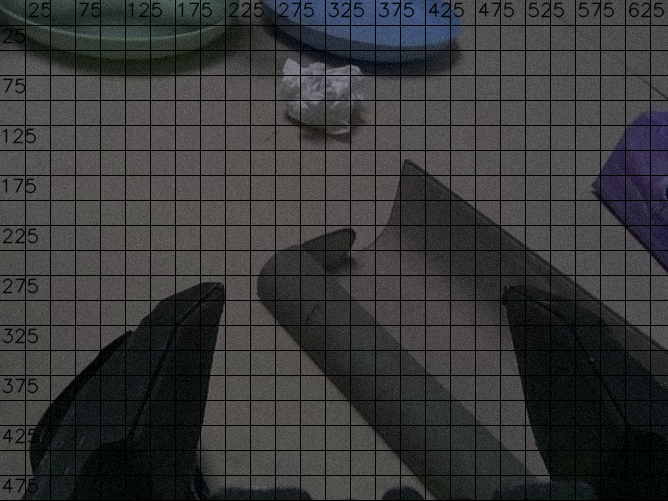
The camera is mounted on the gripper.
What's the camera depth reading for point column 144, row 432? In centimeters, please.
Around 7.7cm
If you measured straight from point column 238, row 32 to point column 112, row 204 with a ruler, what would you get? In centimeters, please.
Around 24.2cm
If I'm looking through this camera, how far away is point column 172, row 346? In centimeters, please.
Around 9.3cm
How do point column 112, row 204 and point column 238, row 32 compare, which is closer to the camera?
Point column 112, row 204
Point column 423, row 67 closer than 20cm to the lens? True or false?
False
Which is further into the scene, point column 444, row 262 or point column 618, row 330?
Point column 444, row 262
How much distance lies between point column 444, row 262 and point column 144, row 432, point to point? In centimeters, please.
Around 21.3cm
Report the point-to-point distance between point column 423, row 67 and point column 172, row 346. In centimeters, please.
Around 43.1cm
